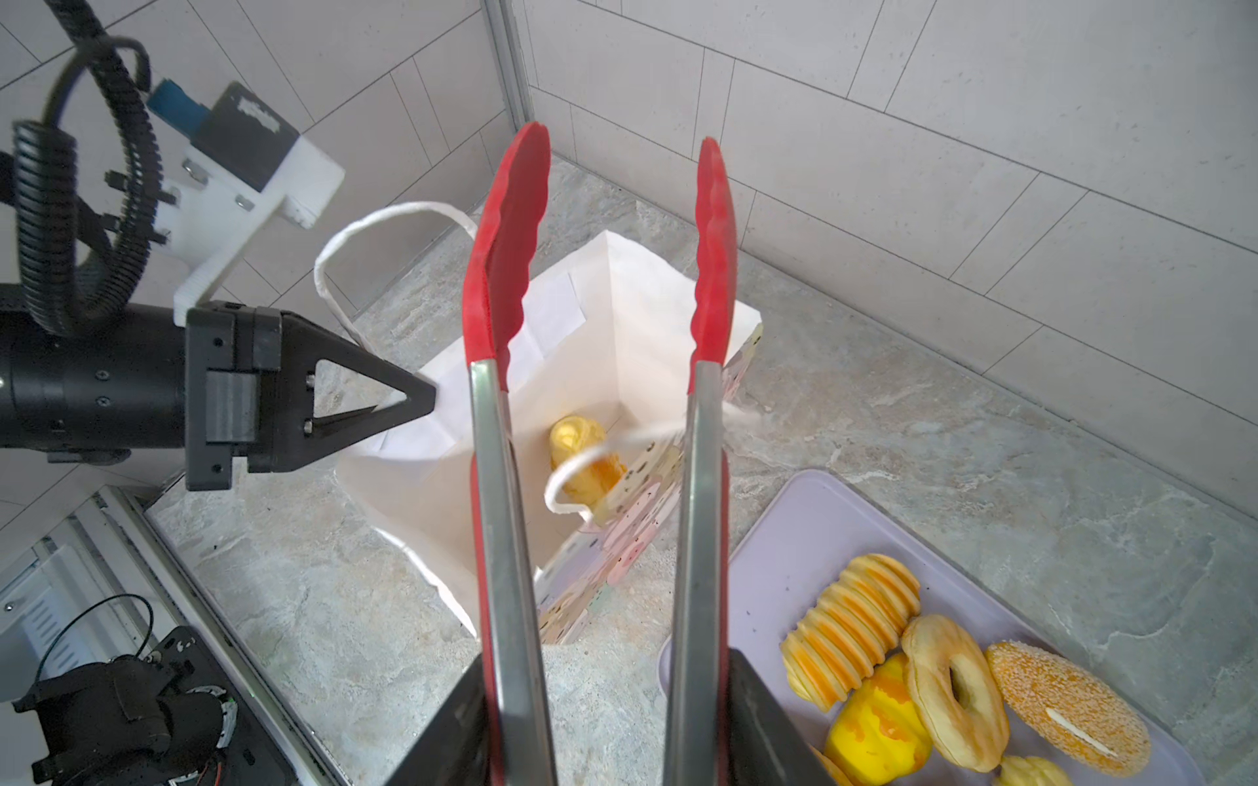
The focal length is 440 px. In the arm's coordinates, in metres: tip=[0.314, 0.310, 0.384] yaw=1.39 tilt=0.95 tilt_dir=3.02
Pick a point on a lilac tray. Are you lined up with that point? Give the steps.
Lilac tray: at (803, 531)
Spot straight below the gripper: (631, 671)
Gap right in the image ≈ 0.179 m
Gap up in the image ≈ 0.119 m
Image right, in the arm's axes = (cos(yaw), sin(yaw)) = (cos(1.39), sin(1.39)) = (0.180, 0.984)
Image up, in the arm's axes = (-sin(yaw), cos(yaw)) = (-0.984, 0.180)
Move = gap right * image right + gap up * image up = 0.179 * (0.180, 0.984) + 0.119 * (-0.984, 0.180) = (-0.085, 0.198) m
Goal = tip + move = (0.314, 0.310) + (-0.085, 0.198) = (0.229, 0.508) m
Distance to move = sqrt((-0.085)^2 + 0.198^2) = 0.215 m
Lined up (within 0.02 m)? 0.215 >= 0.02, so no
